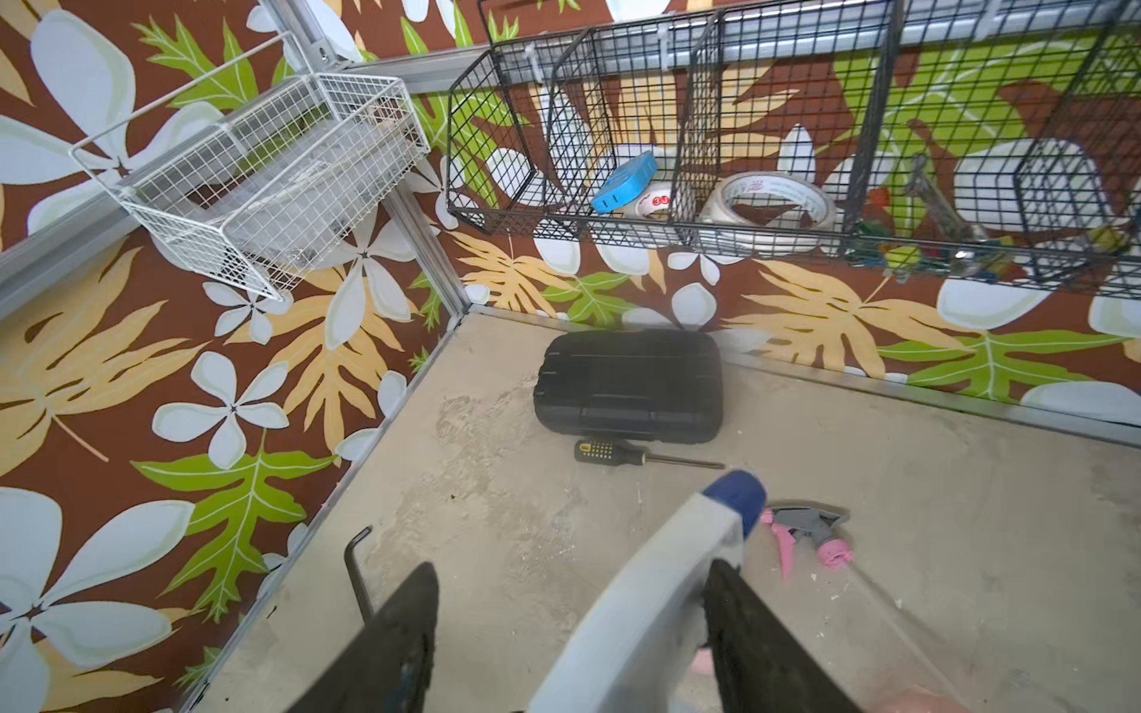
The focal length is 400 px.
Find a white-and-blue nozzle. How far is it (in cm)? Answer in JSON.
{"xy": [667, 587], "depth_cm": 7.8}
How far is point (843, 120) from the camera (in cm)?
34.8
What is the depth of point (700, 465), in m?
0.509
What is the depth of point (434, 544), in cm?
53.3
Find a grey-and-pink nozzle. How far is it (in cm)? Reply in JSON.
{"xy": [806, 522], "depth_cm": 43.1}
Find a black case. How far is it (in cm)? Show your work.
Position in the image: (626, 386)
Edge pixels: (537, 381), (721, 388)
Size in the image = sqrt((721 - 537)**2 + (388 - 381)**2) = 184 px
Physical size ~ 24.2 cm
Depth = focal length * physical size / size in the image = 400 * 24.2 / 184 = 52.6 cm
